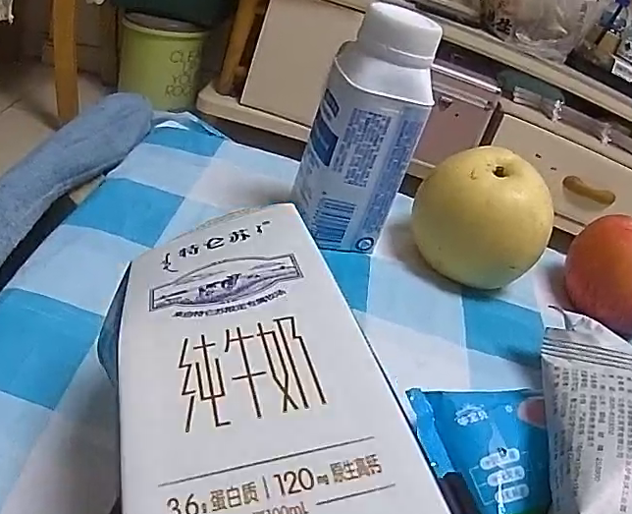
camera range gap the point at 159,9 over the point at 200,397: 47.4 in
nearest to cam (the point at 339,26|the point at 92,497): The point at 92,497
camera-to-point at 132,249 distance: 11.4 in
farther of the point at 588,24 and the point at 98,398: The point at 588,24
direct distance the point at 159,9–the point at 200,397: 55.0 in
